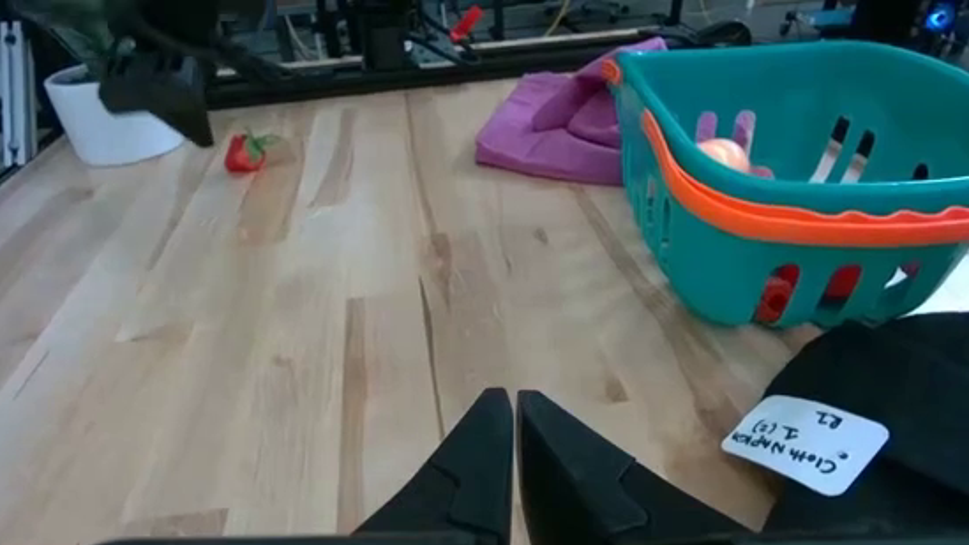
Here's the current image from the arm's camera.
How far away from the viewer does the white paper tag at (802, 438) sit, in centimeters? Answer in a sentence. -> The distance between the lens and the white paper tag at (802, 438) is 21.5 centimeters.
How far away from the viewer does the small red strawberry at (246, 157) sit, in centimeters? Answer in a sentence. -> The distance between the lens and the small red strawberry at (246, 157) is 50.0 centimeters.
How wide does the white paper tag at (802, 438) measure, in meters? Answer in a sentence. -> The physical width of the white paper tag at (802, 438) comes out to 0.047 meters.
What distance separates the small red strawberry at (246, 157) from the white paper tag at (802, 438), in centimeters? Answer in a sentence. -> Going straight from the small red strawberry at (246, 157) to the white paper tag at (802, 438) covers 46.6 centimeters.
